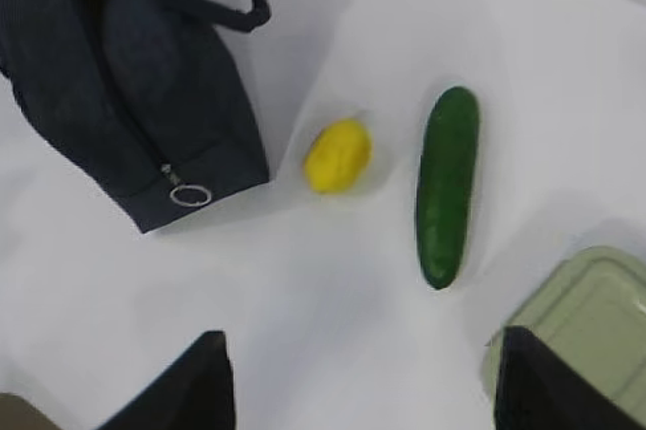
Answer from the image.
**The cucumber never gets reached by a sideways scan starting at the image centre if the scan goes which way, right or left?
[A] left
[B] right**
A

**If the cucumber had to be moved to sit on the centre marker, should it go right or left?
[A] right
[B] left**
B

